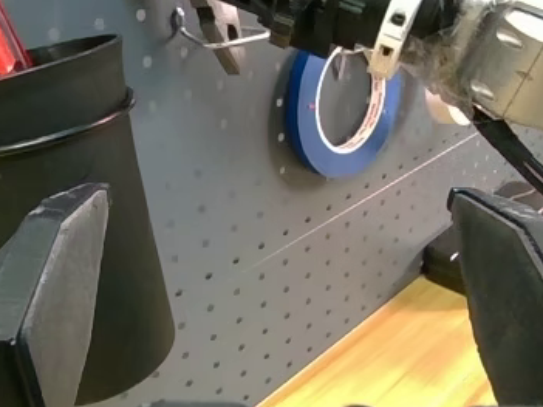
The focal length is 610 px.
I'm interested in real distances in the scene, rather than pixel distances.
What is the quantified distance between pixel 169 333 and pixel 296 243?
0.221 m

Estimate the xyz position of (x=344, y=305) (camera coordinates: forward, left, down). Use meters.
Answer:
(0.523, -0.060, 0.085)

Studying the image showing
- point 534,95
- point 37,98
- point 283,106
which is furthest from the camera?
point 283,106

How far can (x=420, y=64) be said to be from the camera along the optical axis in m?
0.270

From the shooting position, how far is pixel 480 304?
0.113 metres

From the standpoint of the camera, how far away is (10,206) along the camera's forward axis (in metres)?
0.181

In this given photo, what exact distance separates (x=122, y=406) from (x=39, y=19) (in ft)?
0.759

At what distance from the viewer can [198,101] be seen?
1.142ft

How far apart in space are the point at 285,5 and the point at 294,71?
143 millimetres

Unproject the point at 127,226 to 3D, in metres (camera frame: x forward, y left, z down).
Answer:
(0.204, 0.048, 0.008)

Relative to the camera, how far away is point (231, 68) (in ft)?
1.056

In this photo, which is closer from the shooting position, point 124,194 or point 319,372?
point 124,194

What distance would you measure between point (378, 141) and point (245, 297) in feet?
0.514

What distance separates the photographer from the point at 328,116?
17.15 inches

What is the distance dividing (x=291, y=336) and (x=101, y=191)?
0.376m

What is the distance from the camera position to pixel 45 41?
0.272m

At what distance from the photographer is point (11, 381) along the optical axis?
8.2 cm

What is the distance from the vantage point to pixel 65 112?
0.176 m

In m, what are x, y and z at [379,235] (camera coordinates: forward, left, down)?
(0.535, -0.092, 0.027)

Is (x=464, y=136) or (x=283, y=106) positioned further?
(x=464, y=136)

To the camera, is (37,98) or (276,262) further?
(276,262)

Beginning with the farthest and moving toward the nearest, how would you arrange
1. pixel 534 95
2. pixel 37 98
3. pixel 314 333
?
pixel 314 333 > pixel 534 95 > pixel 37 98

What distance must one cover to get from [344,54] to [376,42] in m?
0.178
